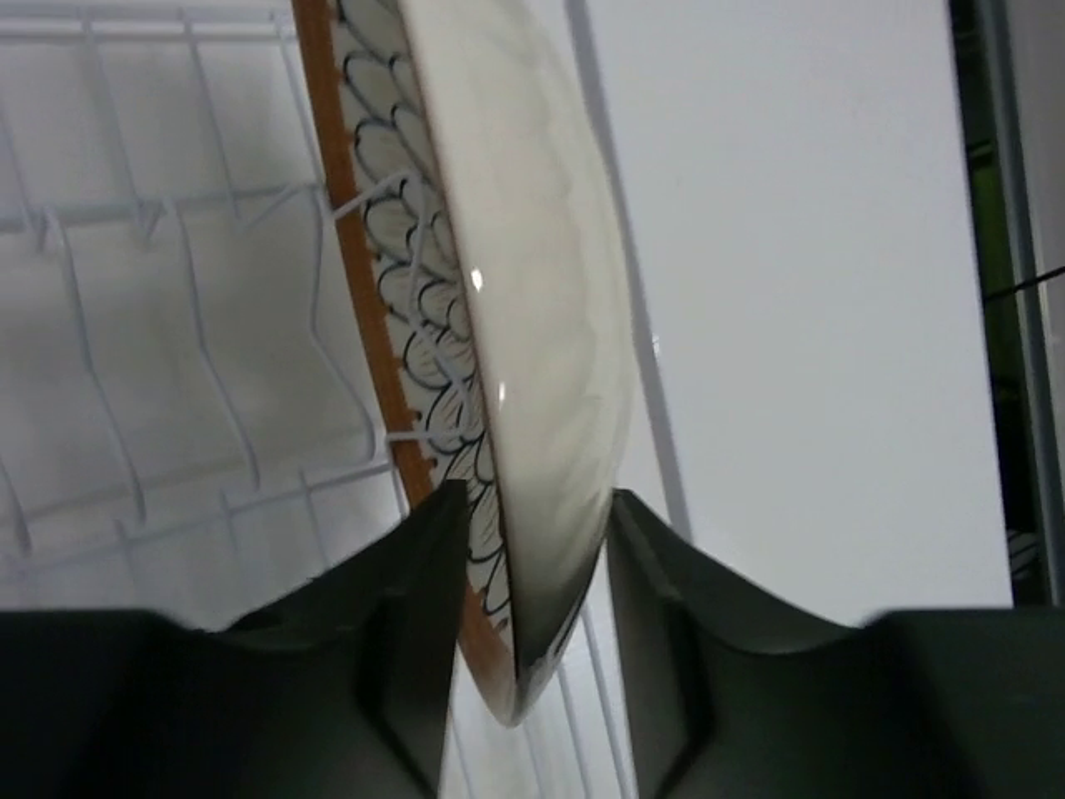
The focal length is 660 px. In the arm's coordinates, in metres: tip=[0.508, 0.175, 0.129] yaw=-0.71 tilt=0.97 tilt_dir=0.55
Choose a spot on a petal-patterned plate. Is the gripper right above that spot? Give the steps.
Petal-patterned plate: at (493, 307)
Spot straight below the gripper: (532, 502)
Error right in the picture ~ -0.025 m
Error up in the picture ~ 0.035 m
Picture right, in the arm's axes = (cos(yaw), sin(yaw)) = (cos(-0.71), sin(-0.71)) = (0.758, -0.652)
Picture up, in the arm's axes = (-sin(yaw), cos(yaw)) = (0.652, 0.758)
Move = error right * picture right + error up * picture up = -0.025 * (0.758, -0.652) + 0.035 * (0.652, 0.758) = (0.004, 0.043) m
New position = tip + move = (0.508, 0.175) + (0.004, 0.043) = (0.512, 0.218) m
Length of the move = sqrt(0.004**2 + 0.043**2) = 0.043 m
Lined up (within 0.02 m)? 0.043 >= 0.02, so no
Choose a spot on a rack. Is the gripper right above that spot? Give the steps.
Rack: at (153, 195)
Spot straight below the gripper: (532, 502)
Error right in the picture ~ -0.091 m
Error up in the picture ~ 0.103 m
Picture right, in the arm's axes = (cos(yaw), sin(yaw)) = (cos(-0.71), sin(-0.71)) = (0.758, -0.652)
Picture up, in the arm's axes = (-sin(yaw), cos(yaw)) = (0.652, 0.758)
Move = error right * picture right + error up * picture up = -0.091 * (0.758, -0.652) + 0.103 * (0.652, 0.758) = (-0.002, 0.137) m
New position = tip + move = (0.508, 0.175) + (-0.002, 0.137) = (0.506, 0.312) m
Length of the move = sqrt((-0.002)**2 + 0.137**2) = 0.137 m
Lined up (within 0.02 m)? 0.137 >= 0.02, so no
